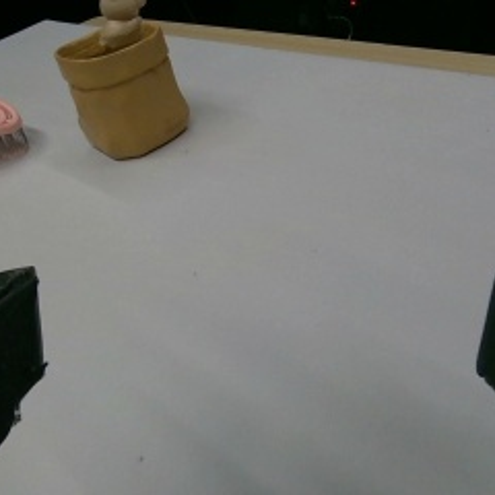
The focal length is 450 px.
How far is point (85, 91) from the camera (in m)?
0.30
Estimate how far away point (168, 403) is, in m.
0.19
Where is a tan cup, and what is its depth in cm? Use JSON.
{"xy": [130, 104], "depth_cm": 30.9}
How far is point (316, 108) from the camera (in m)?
0.35
